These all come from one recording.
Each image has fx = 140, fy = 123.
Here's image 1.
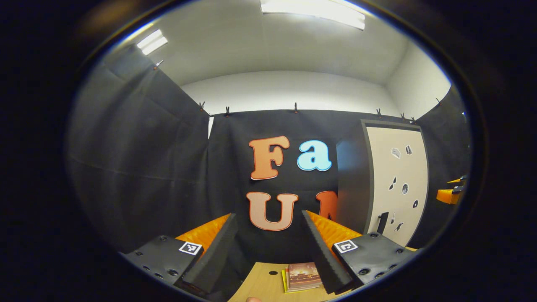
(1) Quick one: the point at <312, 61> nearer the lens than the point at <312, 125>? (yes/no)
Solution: No
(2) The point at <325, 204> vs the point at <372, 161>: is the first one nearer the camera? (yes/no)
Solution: No
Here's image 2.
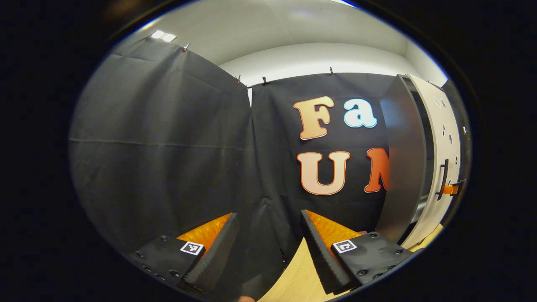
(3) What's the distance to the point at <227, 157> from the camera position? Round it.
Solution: 69 cm
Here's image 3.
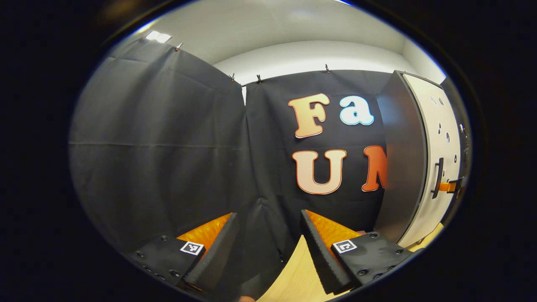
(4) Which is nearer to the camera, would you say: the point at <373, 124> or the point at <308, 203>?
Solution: The point at <373, 124>
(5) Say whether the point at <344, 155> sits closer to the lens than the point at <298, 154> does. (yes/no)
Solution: Yes
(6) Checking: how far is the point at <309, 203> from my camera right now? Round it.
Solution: 84 cm
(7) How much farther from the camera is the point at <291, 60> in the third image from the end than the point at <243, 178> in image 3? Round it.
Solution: 82 cm
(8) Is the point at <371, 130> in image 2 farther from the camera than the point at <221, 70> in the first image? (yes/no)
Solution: No
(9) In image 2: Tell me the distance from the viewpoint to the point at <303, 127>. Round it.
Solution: 89 cm
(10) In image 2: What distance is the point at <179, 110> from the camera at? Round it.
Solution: 43 cm
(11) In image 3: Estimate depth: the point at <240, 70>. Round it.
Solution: 173 cm
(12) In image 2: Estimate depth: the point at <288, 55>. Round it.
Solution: 146 cm
